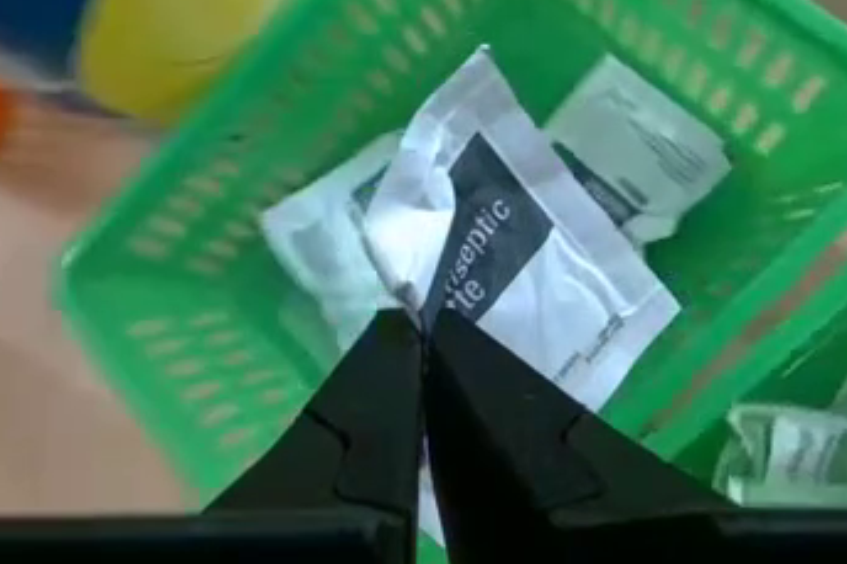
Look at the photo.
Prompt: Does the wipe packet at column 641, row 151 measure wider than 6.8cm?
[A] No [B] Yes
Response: [A] No

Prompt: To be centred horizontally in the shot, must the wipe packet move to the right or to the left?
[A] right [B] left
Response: [B] left

